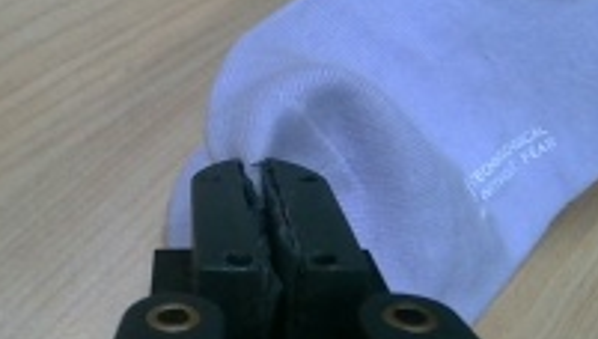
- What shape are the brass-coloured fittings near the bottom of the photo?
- They are round, like small rings.
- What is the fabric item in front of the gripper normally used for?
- It looks like a sock, which is worn on the foot to keep it warm and comfortable.
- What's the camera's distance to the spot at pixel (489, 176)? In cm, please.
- around 14.7 centimeters
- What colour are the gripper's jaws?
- The gripper's jaws are black.
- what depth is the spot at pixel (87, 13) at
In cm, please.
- around 19.7 centimeters
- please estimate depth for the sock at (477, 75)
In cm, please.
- around 15.8 centimeters
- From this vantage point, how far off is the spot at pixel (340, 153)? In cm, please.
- around 11.3 centimeters
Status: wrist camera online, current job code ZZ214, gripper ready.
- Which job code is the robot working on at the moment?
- Job code ZZ214.
